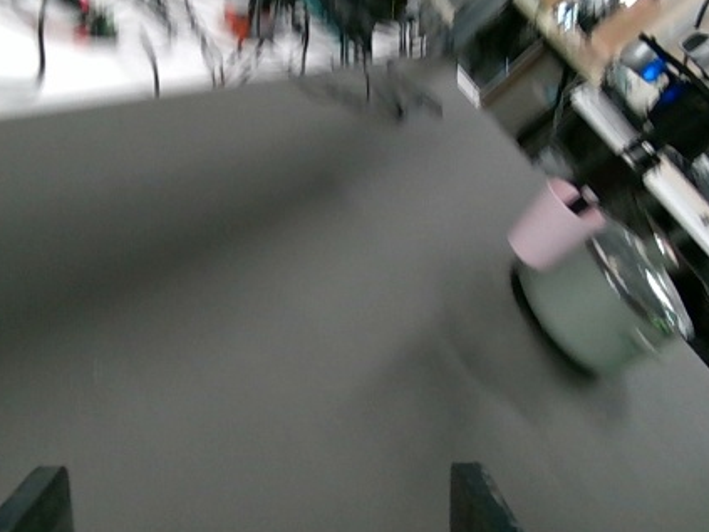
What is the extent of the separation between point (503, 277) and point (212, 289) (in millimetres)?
563

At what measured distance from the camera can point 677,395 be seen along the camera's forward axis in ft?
4.04

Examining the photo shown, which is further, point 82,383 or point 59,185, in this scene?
point 59,185

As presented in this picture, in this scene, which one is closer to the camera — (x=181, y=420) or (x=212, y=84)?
(x=181, y=420)

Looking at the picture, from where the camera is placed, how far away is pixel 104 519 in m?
0.41

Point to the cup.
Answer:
[548, 224]

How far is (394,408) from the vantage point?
0.67 metres

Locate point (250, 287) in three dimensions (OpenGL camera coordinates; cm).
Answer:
(-10.3, -2.1, -63.3)

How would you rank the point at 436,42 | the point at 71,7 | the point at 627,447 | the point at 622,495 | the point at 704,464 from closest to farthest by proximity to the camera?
the point at 71,7 < the point at 622,495 < the point at 627,447 < the point at 704,464 < the point at 436,42

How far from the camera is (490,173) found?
125.5 centimetres

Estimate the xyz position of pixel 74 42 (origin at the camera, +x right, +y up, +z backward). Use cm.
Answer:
(-30.3, 24.1, -67.5)

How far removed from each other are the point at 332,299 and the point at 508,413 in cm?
27.7

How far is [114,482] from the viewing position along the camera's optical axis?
0.43 metres

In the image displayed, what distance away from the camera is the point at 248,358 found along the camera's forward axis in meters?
0.58

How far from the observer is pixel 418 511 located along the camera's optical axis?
0.61 m

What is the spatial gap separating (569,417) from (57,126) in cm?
73.4

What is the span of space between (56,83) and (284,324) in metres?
0.33

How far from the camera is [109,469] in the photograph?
17.09 inches
